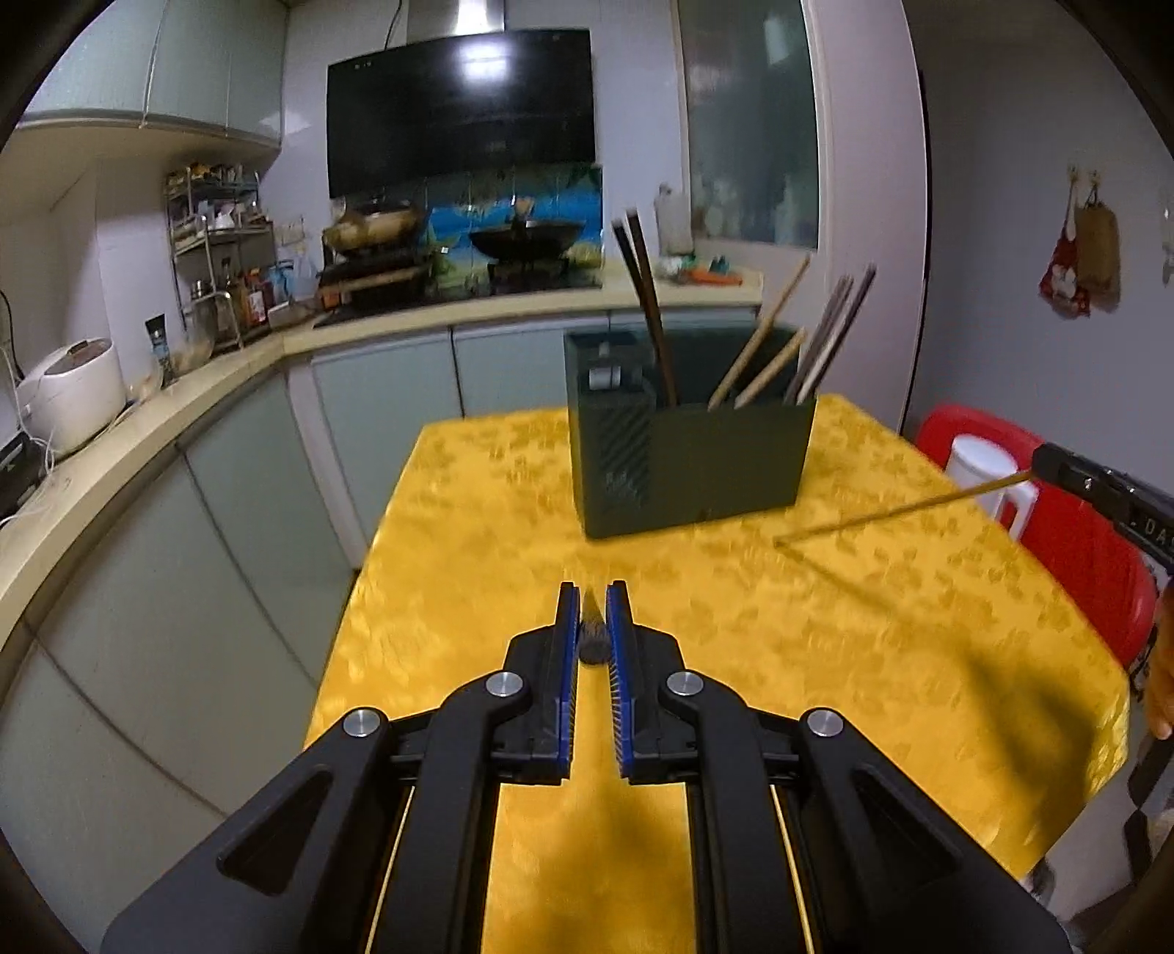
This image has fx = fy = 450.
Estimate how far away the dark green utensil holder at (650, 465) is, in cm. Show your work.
Physical size ≈ 16.4 cm
Opposite edges: (687, 329), (698, 521)
Size in the image = √((698 − 687)² + (521 − 329)²) = 192 px
Depth = focal length × physical size ÷ size in the image = 450 × 16.4 ÷ 192 = 38.4 cm
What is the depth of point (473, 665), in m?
0.276
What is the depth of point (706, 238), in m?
1.265
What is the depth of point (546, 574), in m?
0.352
